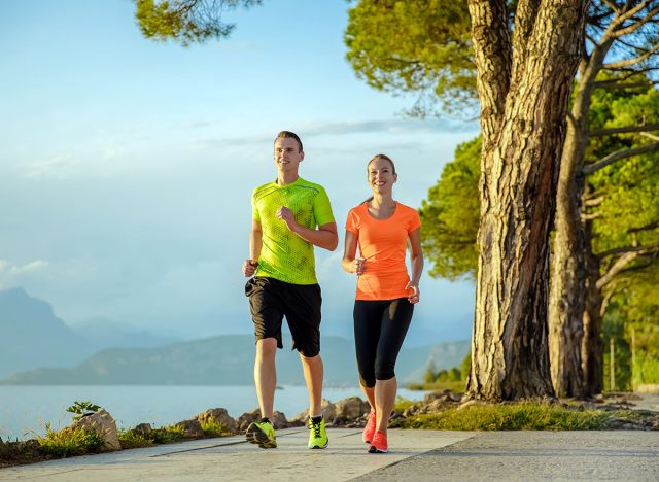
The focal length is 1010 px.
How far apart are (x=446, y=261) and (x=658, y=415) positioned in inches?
664

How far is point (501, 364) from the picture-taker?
421 inches

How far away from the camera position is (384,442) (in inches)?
260

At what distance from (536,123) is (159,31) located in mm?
6472

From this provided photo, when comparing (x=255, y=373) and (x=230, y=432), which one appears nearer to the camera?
(x=255, y=373)

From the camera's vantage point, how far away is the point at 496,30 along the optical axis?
462 inches

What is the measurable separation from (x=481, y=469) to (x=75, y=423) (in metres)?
2.93

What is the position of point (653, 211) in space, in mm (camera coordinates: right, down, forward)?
(7696, -697, 24109)

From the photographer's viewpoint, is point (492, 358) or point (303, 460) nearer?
point (303, 460)

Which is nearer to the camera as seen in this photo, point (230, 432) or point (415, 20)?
point (230, 432)

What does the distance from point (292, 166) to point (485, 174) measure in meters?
4.80

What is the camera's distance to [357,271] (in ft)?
21.5

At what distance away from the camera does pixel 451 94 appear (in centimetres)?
2048

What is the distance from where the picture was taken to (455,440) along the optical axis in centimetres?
779

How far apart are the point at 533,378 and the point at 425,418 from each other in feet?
6.19

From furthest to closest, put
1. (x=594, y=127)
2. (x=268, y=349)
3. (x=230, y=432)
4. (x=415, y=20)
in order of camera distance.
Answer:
(x=594, y=127) → (x=415, y=20) → (x=230, y=432) → (x=268, y=349)

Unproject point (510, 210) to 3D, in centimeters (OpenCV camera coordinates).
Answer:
(194, -33, 1087)

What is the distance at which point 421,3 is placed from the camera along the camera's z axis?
16.6 metres

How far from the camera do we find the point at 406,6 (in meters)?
16.7

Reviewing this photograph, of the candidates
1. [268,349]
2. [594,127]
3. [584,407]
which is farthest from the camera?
[594,127]

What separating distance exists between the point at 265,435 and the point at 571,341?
12152 millimetres

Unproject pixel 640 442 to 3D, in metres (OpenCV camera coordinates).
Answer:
(2.37, 1.53, 7.71)

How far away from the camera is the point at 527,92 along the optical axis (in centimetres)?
1095
